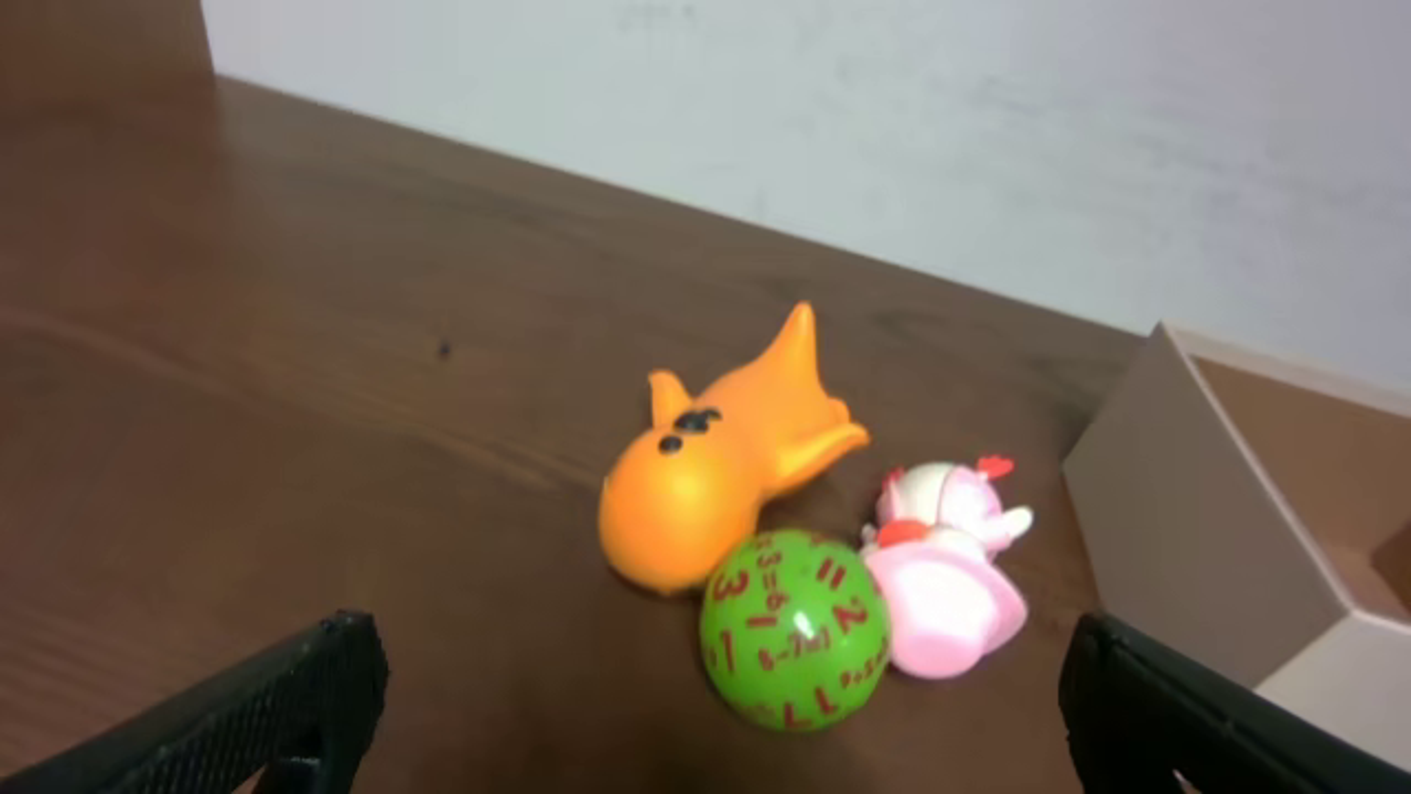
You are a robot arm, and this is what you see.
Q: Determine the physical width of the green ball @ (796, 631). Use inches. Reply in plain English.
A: The green ball @ (796, 631) is roughly 2.4 inches across.
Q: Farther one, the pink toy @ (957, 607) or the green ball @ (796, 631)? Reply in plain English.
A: For the pink toy @ (957, 607) versus the green ball @ (796, 631), the deeper object is the pink toy.
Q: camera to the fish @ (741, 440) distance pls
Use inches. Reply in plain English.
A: The camera is separated from the fish @ (741, 440) by 10.7 inches.
